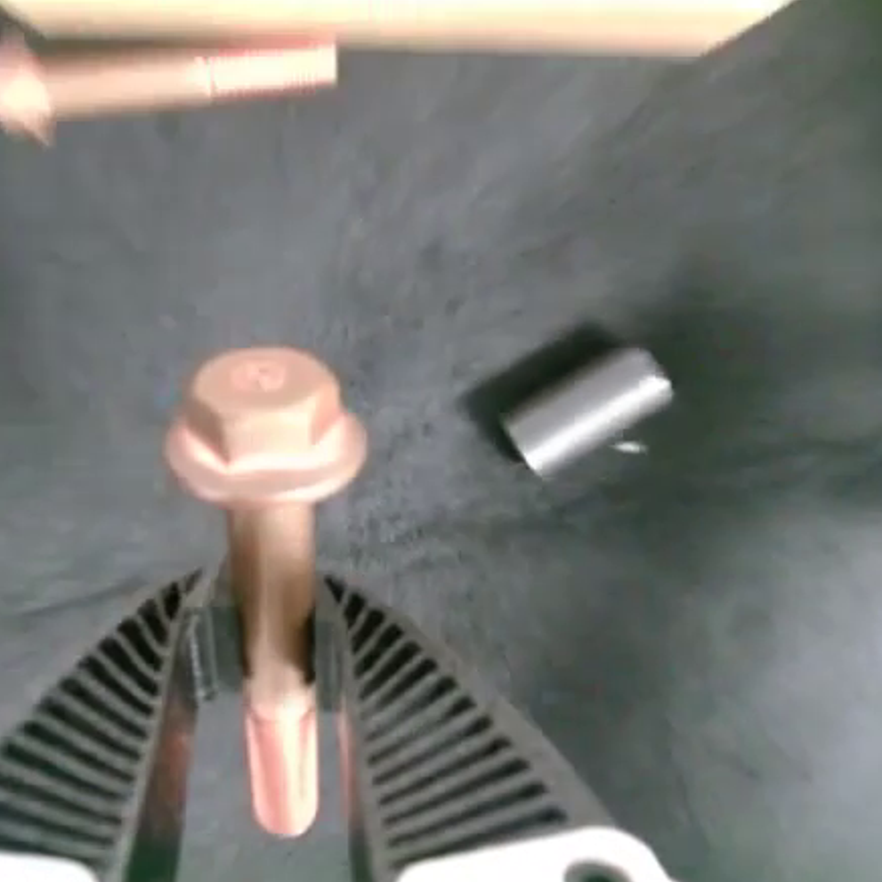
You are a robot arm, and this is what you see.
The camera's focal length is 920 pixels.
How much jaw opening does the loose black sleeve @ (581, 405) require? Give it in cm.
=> roughly 1.6 centimeters
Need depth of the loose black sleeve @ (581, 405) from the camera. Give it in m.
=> roughly 0.199 meters
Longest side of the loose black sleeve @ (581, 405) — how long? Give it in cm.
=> roughly 3.5 centimeters
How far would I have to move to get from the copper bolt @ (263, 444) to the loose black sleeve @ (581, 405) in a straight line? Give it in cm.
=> roughly 11.4 centimeters
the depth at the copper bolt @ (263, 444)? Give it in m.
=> roughly 0.104 meters
